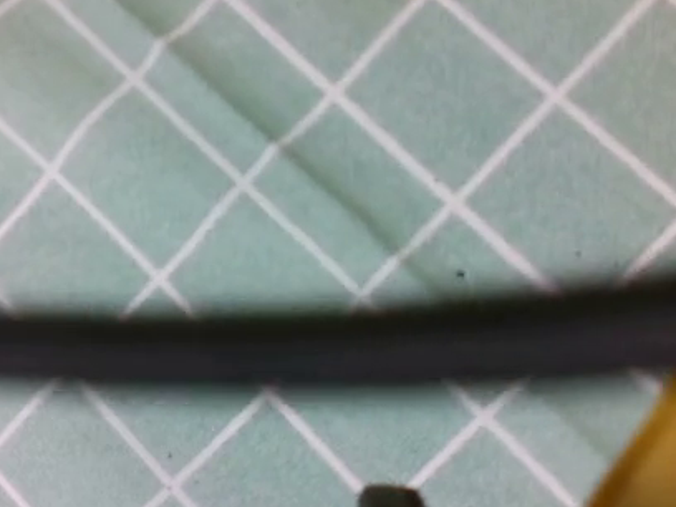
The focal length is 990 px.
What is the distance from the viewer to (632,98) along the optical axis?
28.3 cm

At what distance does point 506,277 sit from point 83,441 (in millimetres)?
133

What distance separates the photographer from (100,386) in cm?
29.3

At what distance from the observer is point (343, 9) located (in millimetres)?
294

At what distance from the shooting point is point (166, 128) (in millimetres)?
296

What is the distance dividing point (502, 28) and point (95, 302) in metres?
0.142

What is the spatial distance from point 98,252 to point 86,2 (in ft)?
0.253

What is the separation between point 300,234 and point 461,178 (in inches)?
1.89

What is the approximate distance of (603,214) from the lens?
0.281 meters

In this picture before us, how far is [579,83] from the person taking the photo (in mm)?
284

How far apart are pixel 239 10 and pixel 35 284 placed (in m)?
0.103

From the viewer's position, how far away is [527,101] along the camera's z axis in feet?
0.937

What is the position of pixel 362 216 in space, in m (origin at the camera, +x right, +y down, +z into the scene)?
(0.007, -0.011, 0.288)

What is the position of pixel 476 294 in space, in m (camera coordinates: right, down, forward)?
(0.038, 0.011, 0.283)

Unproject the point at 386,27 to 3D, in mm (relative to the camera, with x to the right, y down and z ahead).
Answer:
(14, -65, 292)

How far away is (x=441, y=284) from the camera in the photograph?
28.4 centimetres

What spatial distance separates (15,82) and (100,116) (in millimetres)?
30

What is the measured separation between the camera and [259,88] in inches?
11.62
